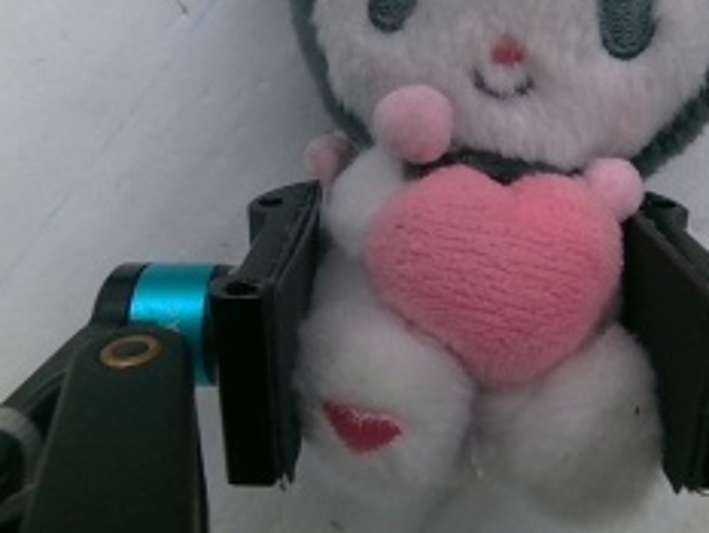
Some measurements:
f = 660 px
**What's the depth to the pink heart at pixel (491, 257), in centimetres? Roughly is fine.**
That's 7 cm.

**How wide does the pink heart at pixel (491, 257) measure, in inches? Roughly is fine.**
1 in or so.

